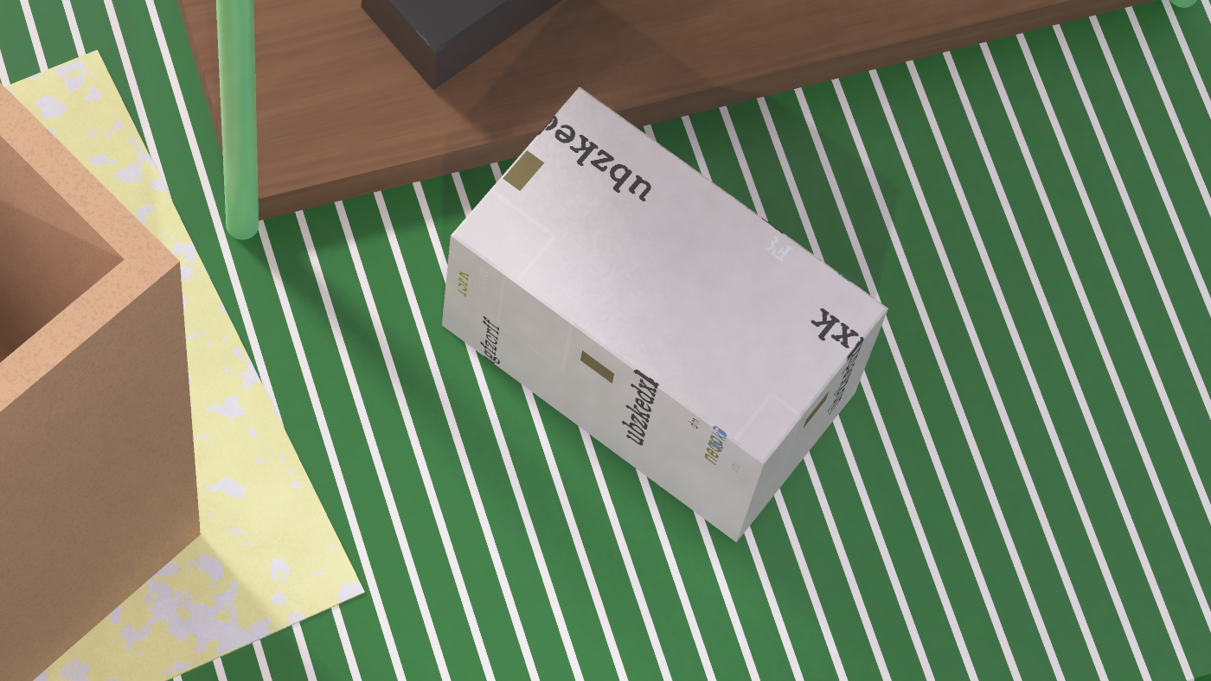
What's the depth of the box at (658,313) in this frame? Measure in millimeters. A rough figure will do. About 1110 millimetres from the camera.
How far apart, point to point, are pixel (368,8) and the box at (658,313)? Measure in millimeters. A rough figure will do. Roughly 165 millimetres.
Please tell me the depth of pixel (368,421) as seen from the camera. Measure in millimeters. A rough figure will do. Its depth is about 1169 millimetres.
What's the length of the vector from pixel (229,676) to pixel (165,423)? Measure in millimeters. A rough figure will do. Estimated: 126 millimetres.
Let me know the depth of pixel (368,8). Measure in millimeters. A rough figure will do. About 1198 millimetres from the camera.
